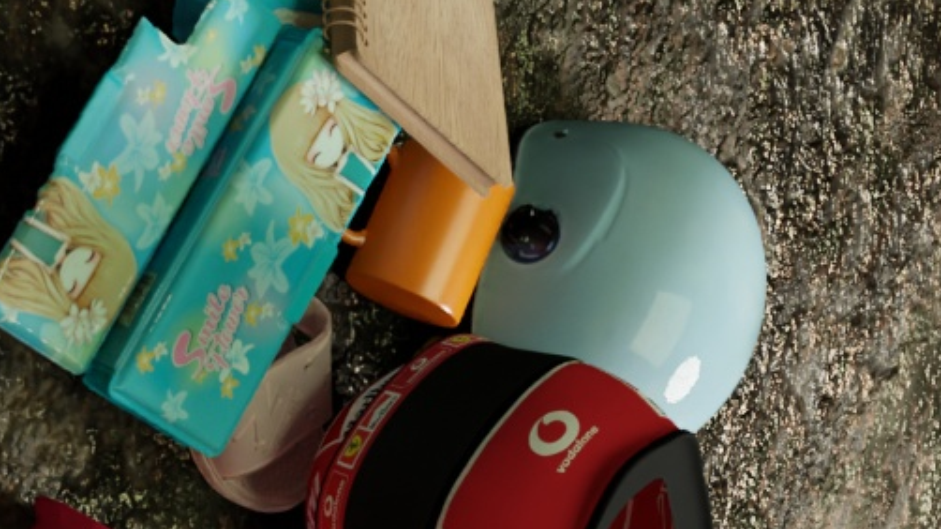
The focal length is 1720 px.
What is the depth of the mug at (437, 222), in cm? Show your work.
Endpoints: (448, 168), (387, 309)
Physical span ≈ 9.7 cm
Span in pixels = √((448 - 387)² + (309 - 168)²) = 154 px
Distance from the camera = focal length · physical span / span in pixels = 1720 · 9.7 / 154 = 108.3 cm
